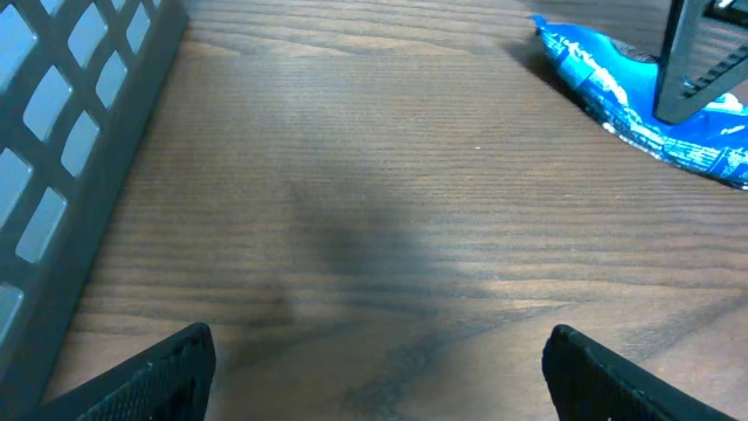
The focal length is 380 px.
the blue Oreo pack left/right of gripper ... right
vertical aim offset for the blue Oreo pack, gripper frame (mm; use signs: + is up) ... +45
